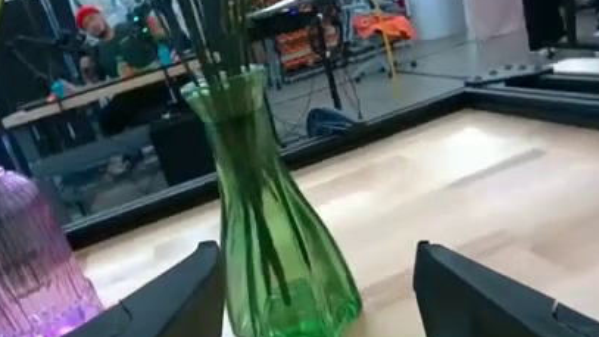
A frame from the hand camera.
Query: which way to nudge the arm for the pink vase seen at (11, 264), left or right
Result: Left
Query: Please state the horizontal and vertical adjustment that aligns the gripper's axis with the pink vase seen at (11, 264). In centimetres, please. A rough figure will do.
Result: 16 centimetres left; 8 centimetres down
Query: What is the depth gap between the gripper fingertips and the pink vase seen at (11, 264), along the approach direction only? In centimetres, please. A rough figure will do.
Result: 13 centimetres
